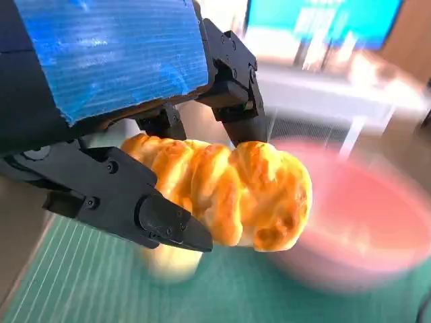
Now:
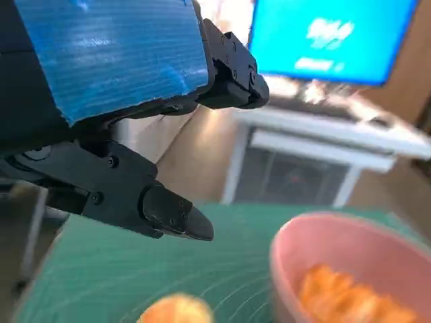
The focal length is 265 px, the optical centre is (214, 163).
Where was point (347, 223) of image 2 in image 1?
[325, 146]
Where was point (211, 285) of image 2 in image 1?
hidden
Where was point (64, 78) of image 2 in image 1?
on the gripper
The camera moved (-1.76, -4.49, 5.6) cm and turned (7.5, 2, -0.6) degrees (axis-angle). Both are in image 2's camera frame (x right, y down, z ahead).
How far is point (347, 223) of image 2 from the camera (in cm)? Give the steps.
Same point in image 1: (325, 146)
Lens distortion: small
With the camera's turn undone = (325, 146) rotated by (-7.5, -2, 0.6) degrees = (314, 182)
Shift in y = 182 - 223 = -41 px
Pixels from centre = 182 - 163 = 19 px
Depth = (focal length * move down - pixels from centre * move ahead) / shift = (265 * (-4.49) - 19 * 5.6) / (-41) = (-1189.85 - 106.4) / (-41) = -1296.25 / (-41) = 31.6 cm
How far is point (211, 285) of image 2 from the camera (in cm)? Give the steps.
Same point in image 1: hidden, so can't triangulate
Estimated depth ≈ 31.4 cm
